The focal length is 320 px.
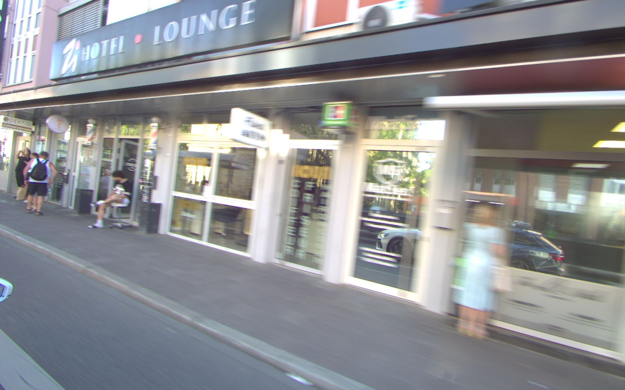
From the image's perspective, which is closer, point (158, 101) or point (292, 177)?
point (292, 177)

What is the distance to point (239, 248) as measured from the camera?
24.7 ft

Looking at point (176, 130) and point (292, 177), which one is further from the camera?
point (176, 130)

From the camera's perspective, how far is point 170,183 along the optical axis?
7.97 metres

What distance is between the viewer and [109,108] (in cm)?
828

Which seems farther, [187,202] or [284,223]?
[187,202]

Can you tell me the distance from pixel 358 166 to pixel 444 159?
1362mm

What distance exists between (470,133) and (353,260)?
257 cm

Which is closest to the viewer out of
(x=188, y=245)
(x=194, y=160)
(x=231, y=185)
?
(x=188, y=245)

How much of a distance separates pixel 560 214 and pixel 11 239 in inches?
374

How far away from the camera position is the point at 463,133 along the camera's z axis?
456 cm

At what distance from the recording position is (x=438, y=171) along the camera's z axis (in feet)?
15.6

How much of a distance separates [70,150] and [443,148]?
1181 cm

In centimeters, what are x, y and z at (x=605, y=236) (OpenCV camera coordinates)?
(340, 37, 375)

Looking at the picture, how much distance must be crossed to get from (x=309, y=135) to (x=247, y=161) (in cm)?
235

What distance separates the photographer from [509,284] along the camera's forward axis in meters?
4.17

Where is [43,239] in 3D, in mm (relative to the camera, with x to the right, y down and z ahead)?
(-5457, 693, 6476)

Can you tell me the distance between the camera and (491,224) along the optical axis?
387 centimetres

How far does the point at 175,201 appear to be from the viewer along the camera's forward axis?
811 centimetres

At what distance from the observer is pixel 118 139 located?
940 centimetres

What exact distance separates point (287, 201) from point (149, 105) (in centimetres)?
397

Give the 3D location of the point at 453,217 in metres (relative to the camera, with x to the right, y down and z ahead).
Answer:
(1.96, 0.19, 4.51)

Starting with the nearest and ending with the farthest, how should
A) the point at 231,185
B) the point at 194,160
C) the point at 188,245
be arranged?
the point at 188,245, the point at 194,160, the point at 231,185
